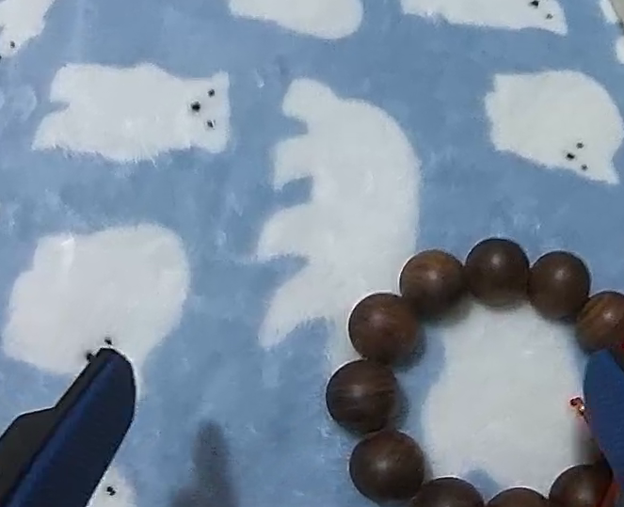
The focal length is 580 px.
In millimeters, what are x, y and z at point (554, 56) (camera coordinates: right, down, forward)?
(97, -78, 209)

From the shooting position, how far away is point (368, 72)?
7.93 inches

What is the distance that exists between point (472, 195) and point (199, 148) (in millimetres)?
91

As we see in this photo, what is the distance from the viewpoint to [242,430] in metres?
0.150

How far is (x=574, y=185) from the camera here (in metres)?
0.184

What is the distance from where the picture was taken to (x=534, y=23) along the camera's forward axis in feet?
0.711

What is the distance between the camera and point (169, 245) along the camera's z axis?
172 mm

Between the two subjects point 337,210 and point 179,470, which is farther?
point 337,210

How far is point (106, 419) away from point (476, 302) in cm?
10.8

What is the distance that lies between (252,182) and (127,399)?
87 millimetres

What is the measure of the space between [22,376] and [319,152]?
11.7cm

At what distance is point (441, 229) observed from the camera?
176 mm

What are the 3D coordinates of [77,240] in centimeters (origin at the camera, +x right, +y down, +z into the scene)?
(-7.4, -0.3, 17.2)

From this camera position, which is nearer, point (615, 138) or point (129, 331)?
point (129, 331)

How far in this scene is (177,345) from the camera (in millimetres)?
159

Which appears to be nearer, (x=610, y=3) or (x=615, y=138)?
(x=615, y=138)

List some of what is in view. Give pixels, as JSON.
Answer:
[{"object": "wooden bead bracelet", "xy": [474, 396]}]

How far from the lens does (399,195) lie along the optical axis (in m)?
0.181
